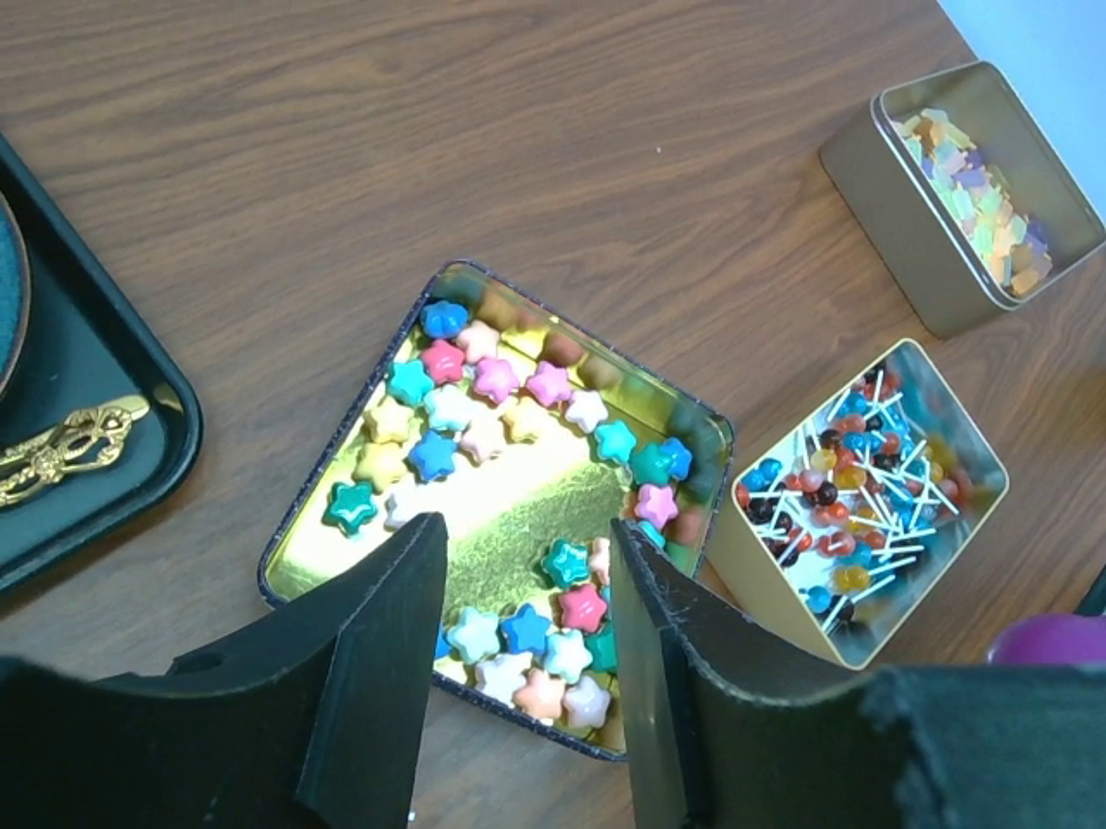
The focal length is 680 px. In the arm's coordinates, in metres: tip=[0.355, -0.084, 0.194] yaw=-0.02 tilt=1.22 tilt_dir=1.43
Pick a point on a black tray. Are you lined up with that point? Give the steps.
Black tray: at (90, 349)
Going straight down, the gripper lands at: (407, 603)
Gap right in the image ≈ -0.147 m
Gap up in the image ≈ 0.100 m
Image right, in the arm's axes = (cos(yaw), sin(yaw)) = (cos(-0.02), sin(-0.02)) = (1.000, -0.020)
Image up, in the arm's axes = (-sin(yaw), cos(yaw)) = (0.020, 1.000)
Move = gap right × image right + gap up × image up = -0.147 × (1.000, -0.020) + 0.100 × (0.020, 1.000) = (-0.145, 0.103) m
New position = tip + move = (0.355, -0.084) + (-0.145, 0.103) = (0.210, 0.019) m
Length of the move = √((-0.145)² + 0.103²) = 0.178 m
Lined up (within 0.02 m)? 0.178 ≥ 0.02, so no
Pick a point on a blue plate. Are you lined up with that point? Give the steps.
Blue plate: at (12, 254)
Going straight down, the gripper lands at: (407, 603)
Gap right in the image ≈ -0.173 m
Gap up in the image ≈ 0.126 m
Image right, in the arm's axes = (cos(yaw), sin(yaw)) = (cos(-0.02), sin(-0.02)) = (1.000, -0.020)
Image up, in the arm's axes = (-sin(yaw), cos(yaw)) = (0.020, 1.000)
Move = gap right × image right + gap up × image up = -0.173 × (1.000, -0.020) + 0.126 × (0.020, 1.000) = (-0.170, 0.129) m
New position = tip + move = (0.355, -0.084) + (-0.170, 0.129) = (0.185, 0.045) m
Length of the move = √((-0.170)² + 0.129²) = 0.213 m
Lined up (within 0.02 m)? 0.213 ≥ 0.02, so no
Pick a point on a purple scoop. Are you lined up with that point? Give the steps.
Purple scoop: at (1055, 638)
Going straight down, the gripper lands at: (407, 603)
Gap right in the image ≈ 0.231 m
Gap up in the image ≈ -0.017 m
Image right, in the arm's axes = (cos(yaw), sin(yaw)) = (cos(-0.02), sin(-0.02)) = (1.000, -0.020)
Image up, in the arm's axes = (-sin(yaw), cos(yaw)) = (0.020, 1.000)
Move = gap right × image right + gap up × image up = 0.231 × (1.000, -0.020) + (-0.017) × (0.020, 1.000) = (0.231, -0.022) m
New position = tip + move = (0.355, -0.084) + (0.231, -0.022) = (0.586, -0.106) m
Length of the move = √(0.231² + (-0.022)²) = 0.232 m
Lined up (within 0.02 m)? 0.232 ≥ 0.02, so no
